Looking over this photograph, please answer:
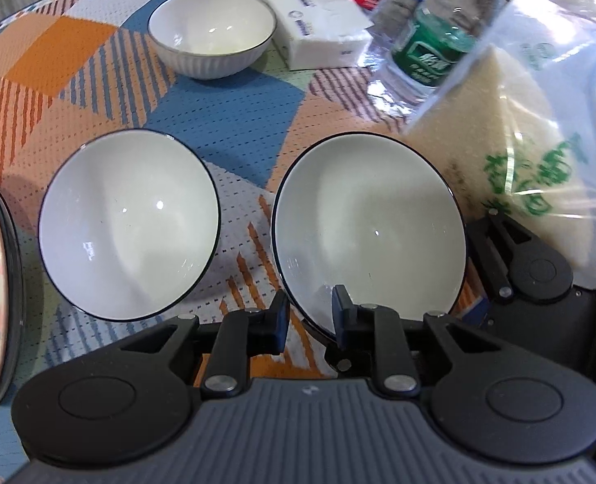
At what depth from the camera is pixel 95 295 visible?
150mm

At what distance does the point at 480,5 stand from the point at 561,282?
218mm

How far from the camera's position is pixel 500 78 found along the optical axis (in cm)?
16.3

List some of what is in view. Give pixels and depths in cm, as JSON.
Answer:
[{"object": "tissue pack", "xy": [313, 16], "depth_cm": 24.8}, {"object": "smaller ribbed bowl", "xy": [212, 33], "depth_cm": 24.3}]

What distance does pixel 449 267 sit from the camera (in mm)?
160

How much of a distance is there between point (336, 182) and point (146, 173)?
128 mm

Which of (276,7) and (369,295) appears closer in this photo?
(369,295)

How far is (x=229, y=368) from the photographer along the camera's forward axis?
2.72 inches

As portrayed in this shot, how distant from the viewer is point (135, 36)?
24.8 centimetres

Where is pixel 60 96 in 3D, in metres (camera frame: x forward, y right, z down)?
(0.209, -0.240, -0.139)

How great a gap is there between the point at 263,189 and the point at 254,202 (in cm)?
1.4

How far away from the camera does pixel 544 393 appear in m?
0.045

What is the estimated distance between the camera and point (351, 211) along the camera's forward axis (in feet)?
0.558

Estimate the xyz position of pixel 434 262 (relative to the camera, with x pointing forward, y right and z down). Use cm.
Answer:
(16.8, 8.0, 1.3)

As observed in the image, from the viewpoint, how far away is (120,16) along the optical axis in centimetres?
25.0

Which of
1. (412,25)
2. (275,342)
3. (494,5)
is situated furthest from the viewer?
(412,25)

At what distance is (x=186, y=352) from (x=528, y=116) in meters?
0.243

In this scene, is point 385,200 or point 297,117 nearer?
point 385,200
